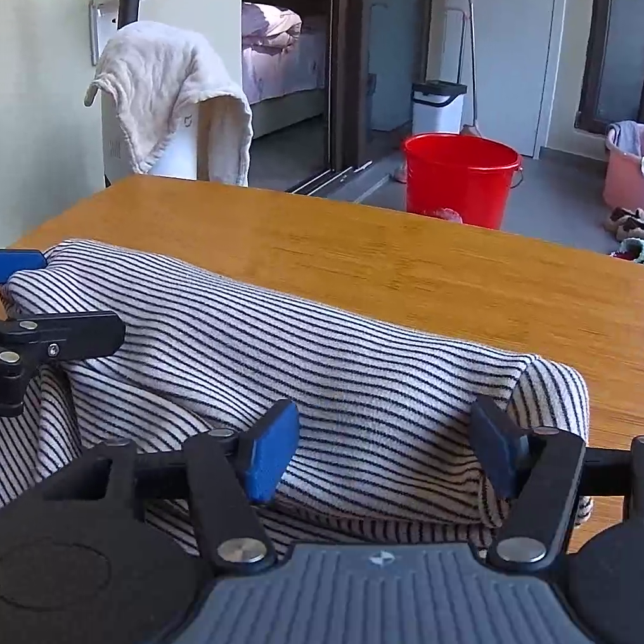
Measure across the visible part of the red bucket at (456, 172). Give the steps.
True size ~ 28.4 cm
Opposite edges: (406, 167), (510, 188)
Size in the image = sqrt((510 - 406)**2 + (188 - 167)**2) = 106 px
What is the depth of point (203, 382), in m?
0.17
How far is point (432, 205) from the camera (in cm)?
124.5
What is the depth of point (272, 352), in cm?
16.9
